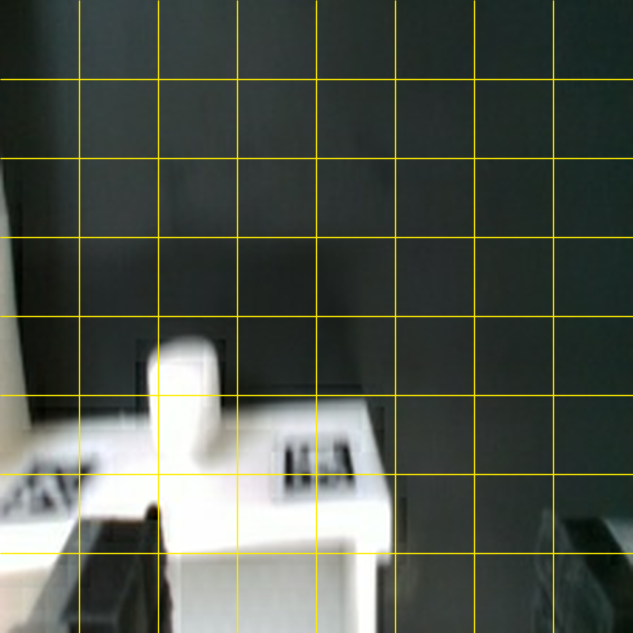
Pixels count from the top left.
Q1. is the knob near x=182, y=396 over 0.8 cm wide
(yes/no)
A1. Yes.

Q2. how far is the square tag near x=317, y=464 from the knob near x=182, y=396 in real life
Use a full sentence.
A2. From the knob near x=182, y=396 to the square tag near x=317, y=464 it is 3.9 cm.

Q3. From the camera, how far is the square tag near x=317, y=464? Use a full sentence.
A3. Measured from the camera, the square tag near x=317, y=464 is 12.9 cm away.

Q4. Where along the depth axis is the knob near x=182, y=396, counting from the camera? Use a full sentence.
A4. The knob near x=182, y=396 is at a depth of 12.3 cm.

